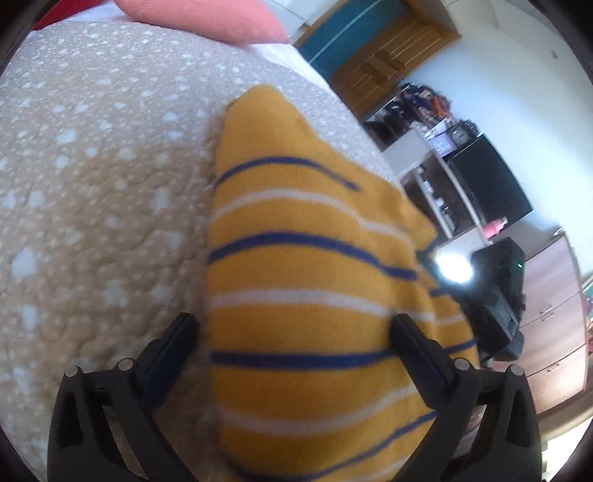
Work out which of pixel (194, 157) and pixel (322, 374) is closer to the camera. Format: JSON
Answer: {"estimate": "pixel (322, 374)"}
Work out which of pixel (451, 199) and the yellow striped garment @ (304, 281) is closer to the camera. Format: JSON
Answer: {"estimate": "yellow striped garment @ (304, 281)"}
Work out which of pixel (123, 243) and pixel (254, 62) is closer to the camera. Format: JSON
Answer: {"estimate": "pixel (123, 243)"}
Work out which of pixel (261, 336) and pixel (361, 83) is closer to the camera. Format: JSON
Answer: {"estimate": "pixel (261, 336)"}
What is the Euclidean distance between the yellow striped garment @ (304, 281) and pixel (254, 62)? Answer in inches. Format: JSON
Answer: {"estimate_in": 16.9}
